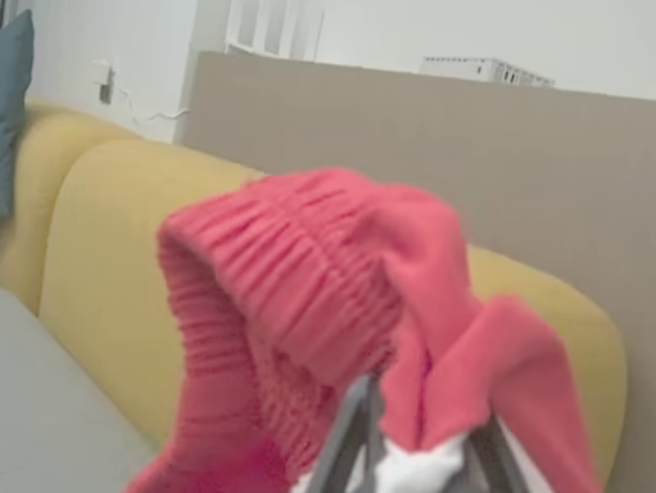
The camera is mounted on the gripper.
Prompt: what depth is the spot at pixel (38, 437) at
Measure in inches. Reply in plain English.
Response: I'd estimate 34 inches.

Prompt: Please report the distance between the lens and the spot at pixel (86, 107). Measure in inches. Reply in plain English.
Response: About 95 inches.

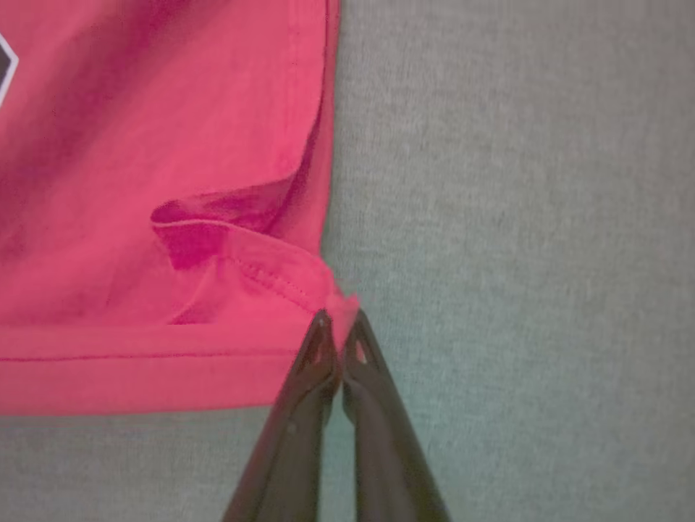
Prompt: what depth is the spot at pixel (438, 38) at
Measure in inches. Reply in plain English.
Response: I'd estimate 6 inches.

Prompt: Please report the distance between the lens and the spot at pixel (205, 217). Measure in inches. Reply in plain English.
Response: About 5 inches.

